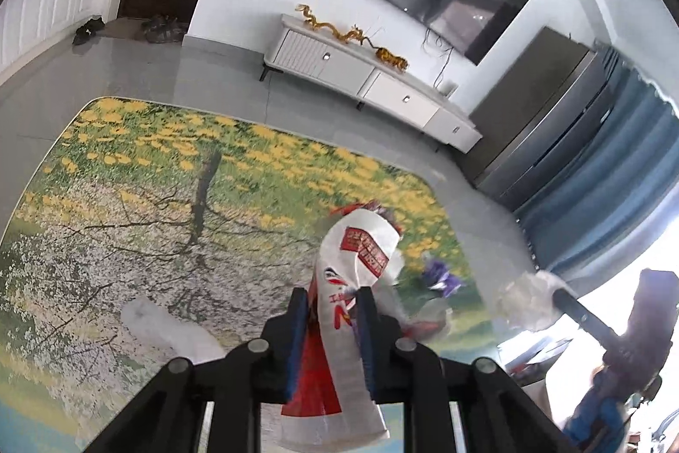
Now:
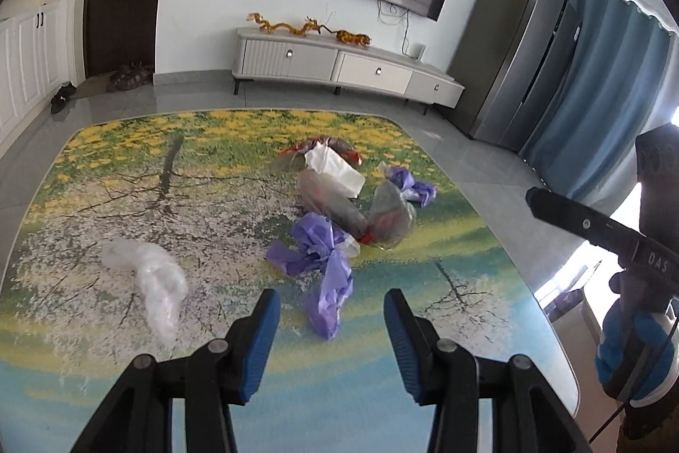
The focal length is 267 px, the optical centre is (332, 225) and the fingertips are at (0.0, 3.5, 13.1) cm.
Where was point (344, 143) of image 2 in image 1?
[391, 213]
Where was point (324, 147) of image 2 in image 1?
[375, 214]
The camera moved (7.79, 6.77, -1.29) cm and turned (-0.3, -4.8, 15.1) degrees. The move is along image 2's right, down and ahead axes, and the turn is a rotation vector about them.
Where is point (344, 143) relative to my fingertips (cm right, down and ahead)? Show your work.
In image 1: (391, 213)
Lens distortion: small
With the camera's turn undone = (391, 213) rotated by (0.3, 4.8, -15.1) degrees = (409, 193)
Disparity in x = 409 - 344 = 65 px
Pixels from centre = 409 - 332 = 77 px
Depth = (focal length × move right - pixels from centre × move ahead) / disparity = (267 × 7.79 - 77 × (-1.29)) / 65 = (2079.93 - (-99.33)) / 65 = 2179.26 / 65 = 33.5 cm
Right of the camera ≈ 1.5 cm
Down from the camera ≈ -10.6 cm
Offset = (right, down, depth) - fingertips = (1.5, -10.6, 33.5) - (0.0, 3.5, 13.1) = (1.5, -14.1, 20.4) cm
Would closing now pinch that exact spot? no
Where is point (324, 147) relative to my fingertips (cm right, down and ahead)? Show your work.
In image 1: (375, 214)
Lens distortion: small
With the camera's turn undone = (375, 214) rotated by (0.3, 4.8, -15.1) degrees = (393, 198)
Disparity in x = 393 - 324 = 69 px
Pixels from centre = 393 - 332 = 61 px
Depth = (focal length × move right - pixels from centre × move ahead) / disparity = (267 × 7.79 - 61 × (-1.29)) / 69 = (2079.93 - (-78.69)) / 69 = 2158.62 / 69 = 31.3 cm
Right of the camera ≈ -1.0 cm
Down from the camera ≈ -9.4 cm
Offset = (right, down, depth) - fingertips = (-1.0, -9.4, 31.3) - (0.0, 3.5, 13.1) = (-1.0, -12.9, 18.2) cm
Would closing now pinch that exact spot? no
